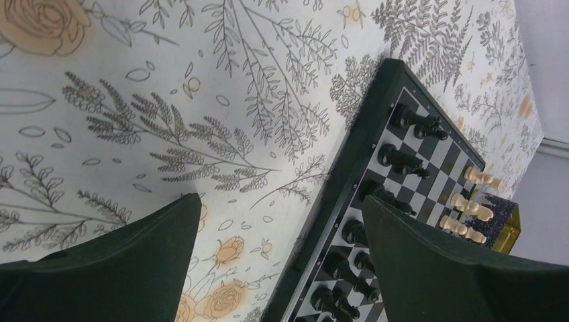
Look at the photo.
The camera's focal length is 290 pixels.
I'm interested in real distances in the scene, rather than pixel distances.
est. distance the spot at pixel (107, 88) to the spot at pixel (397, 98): 0.178 meters
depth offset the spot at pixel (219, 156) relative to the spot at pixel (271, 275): -0.059 meters
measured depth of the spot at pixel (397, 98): 0.205 meters
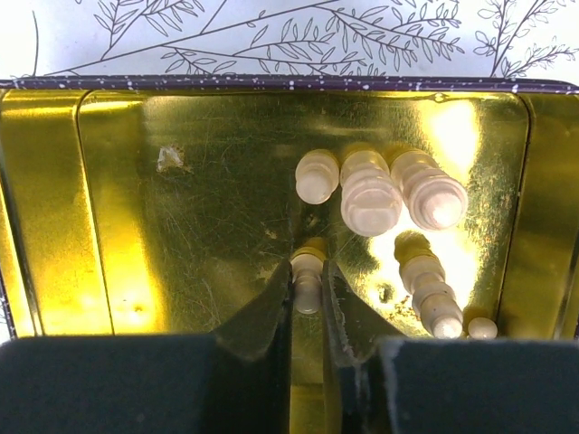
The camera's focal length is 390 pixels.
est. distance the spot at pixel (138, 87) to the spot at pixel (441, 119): 0.099 meters
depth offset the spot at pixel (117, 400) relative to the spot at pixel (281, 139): -0.114 meters
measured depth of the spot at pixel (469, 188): 0.142 meters
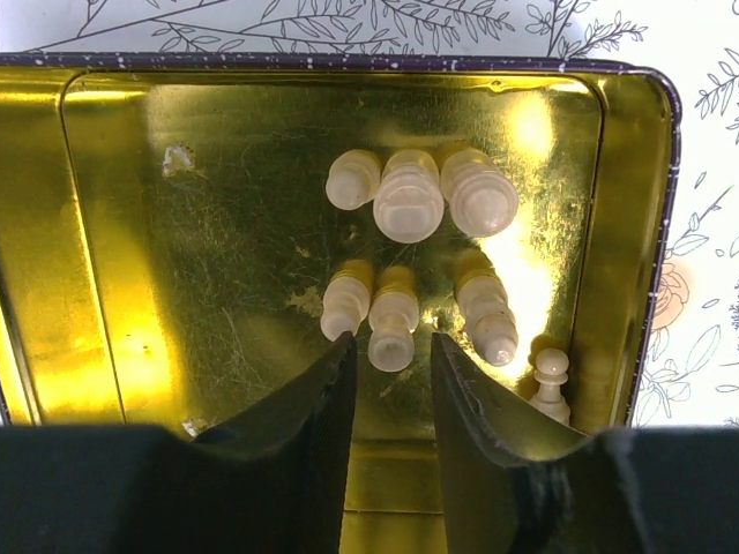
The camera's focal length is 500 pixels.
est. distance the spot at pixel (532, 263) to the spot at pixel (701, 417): 0.096 meters
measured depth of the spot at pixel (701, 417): 0.185 meters
